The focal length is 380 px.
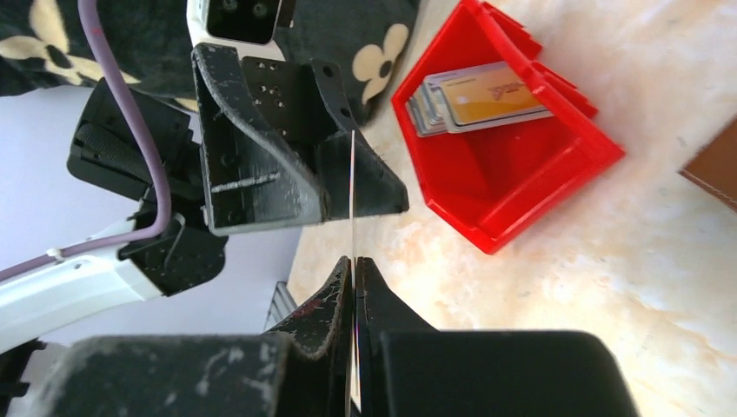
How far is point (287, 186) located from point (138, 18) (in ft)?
1.290

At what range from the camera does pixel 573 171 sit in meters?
0.244

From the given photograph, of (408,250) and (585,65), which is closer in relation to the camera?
(585,65)

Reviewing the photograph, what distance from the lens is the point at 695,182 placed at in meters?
0.199

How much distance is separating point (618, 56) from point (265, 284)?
2.374 feet

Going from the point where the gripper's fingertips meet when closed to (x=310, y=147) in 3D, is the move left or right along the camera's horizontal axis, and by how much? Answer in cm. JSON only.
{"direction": "left", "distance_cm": 3.1}

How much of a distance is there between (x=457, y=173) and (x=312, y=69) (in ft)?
0.542

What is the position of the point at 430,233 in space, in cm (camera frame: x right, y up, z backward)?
(6.7, -2.4, -41.0)

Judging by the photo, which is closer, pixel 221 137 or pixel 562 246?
pixel 221 137

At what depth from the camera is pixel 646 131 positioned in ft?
0.794

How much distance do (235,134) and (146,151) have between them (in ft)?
0.276

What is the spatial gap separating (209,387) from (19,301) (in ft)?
1.211

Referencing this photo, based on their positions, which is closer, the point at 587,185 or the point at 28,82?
the point at 587,185

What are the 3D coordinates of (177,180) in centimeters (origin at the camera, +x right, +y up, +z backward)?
(-13.9, 2.2, -27.2)

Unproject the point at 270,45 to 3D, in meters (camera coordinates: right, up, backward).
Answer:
(-0.062, 0.105, -0.237)

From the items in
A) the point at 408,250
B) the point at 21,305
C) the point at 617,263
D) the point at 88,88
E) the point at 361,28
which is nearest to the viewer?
the point at 617,263

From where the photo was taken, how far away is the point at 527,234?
30.4cm

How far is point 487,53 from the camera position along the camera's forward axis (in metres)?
0.341

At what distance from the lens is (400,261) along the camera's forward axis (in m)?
0.448

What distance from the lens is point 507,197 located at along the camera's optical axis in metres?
0.272

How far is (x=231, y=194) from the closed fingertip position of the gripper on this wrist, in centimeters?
8.7

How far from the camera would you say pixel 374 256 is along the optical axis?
50.2 centimetres

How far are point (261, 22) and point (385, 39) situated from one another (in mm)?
303

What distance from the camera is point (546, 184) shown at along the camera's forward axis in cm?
25.5

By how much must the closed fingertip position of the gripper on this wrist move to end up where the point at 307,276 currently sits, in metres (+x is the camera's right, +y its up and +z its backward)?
(-0.108, -0.099, -0.538)

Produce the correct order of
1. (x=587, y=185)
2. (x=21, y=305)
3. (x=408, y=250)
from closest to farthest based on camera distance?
(x=587, y=185)
(x=21, y=305)
(x=408, y=250)

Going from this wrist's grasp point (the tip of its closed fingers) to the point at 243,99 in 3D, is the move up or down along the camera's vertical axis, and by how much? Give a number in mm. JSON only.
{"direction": "up", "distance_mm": 75}
